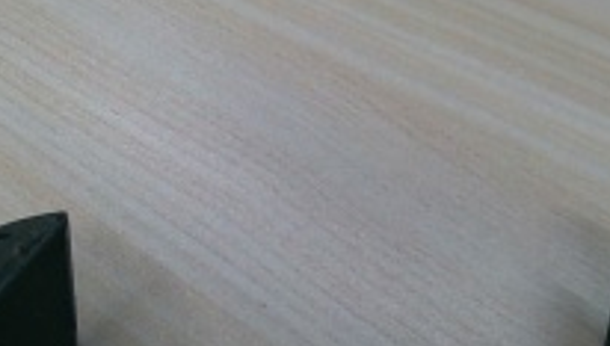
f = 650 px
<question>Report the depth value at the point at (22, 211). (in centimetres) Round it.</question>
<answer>11 cm.</answer>
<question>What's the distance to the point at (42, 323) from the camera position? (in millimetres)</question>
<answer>76 mm.</answer>
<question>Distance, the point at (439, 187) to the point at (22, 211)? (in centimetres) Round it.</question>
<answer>7 cm.</answer>
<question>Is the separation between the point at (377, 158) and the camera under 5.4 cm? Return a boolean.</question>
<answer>False</answer>
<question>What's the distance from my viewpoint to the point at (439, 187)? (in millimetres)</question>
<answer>117 mm.</answer>
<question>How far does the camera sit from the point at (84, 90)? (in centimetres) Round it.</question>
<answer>12 cm.</answer>
